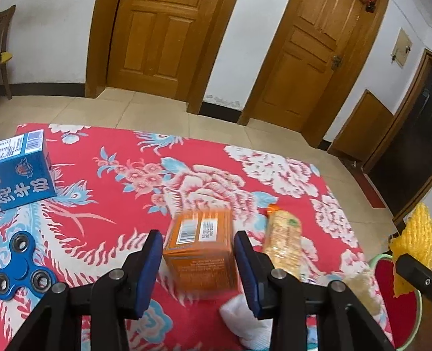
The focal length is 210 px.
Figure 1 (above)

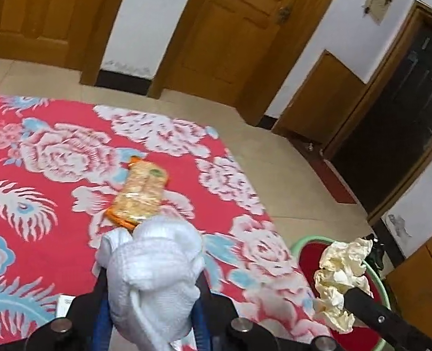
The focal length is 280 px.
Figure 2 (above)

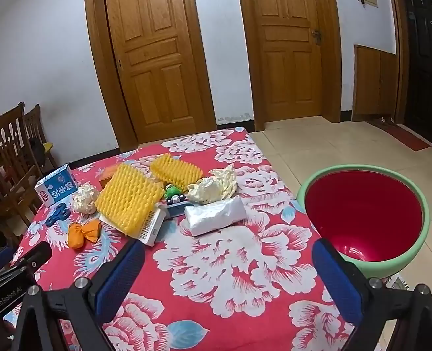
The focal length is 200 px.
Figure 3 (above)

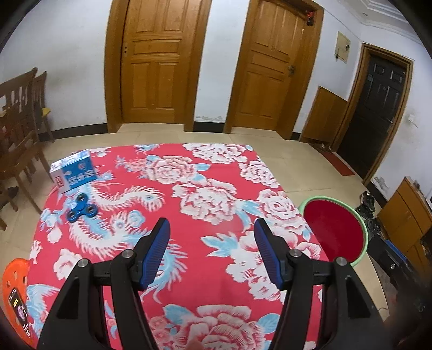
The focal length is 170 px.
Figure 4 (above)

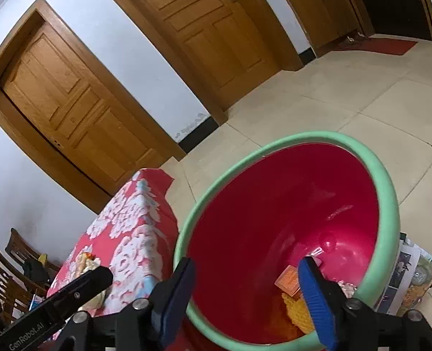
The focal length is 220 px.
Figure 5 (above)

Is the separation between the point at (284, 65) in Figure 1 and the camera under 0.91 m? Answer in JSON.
{"answer": false}
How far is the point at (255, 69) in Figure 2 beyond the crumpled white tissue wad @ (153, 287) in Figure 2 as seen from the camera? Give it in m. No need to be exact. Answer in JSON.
{"answer_m": 2.1}
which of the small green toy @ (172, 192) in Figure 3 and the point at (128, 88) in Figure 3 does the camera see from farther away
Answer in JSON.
{"answer": "point at (128, 88) in Figure 3"}
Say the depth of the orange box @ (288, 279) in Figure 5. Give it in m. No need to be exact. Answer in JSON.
{"answer_m": 0.3}
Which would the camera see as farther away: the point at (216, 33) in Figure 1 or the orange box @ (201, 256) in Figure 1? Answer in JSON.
{"answer": "point at (216, 33) in Figure 1"}
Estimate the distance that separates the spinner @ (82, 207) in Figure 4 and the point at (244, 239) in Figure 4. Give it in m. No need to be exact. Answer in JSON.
{"answer_m": 0.3}
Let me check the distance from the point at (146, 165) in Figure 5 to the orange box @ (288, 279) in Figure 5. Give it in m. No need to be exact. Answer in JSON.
{"answer_m": 1.9}
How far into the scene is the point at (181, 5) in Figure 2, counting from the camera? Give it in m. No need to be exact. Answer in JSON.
{"answer_m": 1.4}
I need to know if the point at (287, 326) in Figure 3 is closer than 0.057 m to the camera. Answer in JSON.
{"answer": false}
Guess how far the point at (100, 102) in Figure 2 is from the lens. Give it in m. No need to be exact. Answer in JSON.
{"answer_m": 1.5}
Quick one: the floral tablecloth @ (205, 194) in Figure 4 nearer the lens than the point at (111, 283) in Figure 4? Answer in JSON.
{"answer": false}
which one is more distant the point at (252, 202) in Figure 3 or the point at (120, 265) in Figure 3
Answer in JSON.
{"answer": "point at (252, 202) in Figure 3"}
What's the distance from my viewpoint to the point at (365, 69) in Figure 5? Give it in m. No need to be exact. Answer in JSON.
{"answer_m": 1.2}
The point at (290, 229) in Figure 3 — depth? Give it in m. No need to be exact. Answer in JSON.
{"answer_m": 0.2}
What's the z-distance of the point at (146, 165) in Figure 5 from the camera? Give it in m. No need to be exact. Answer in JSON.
{"answer_m": 2.0}
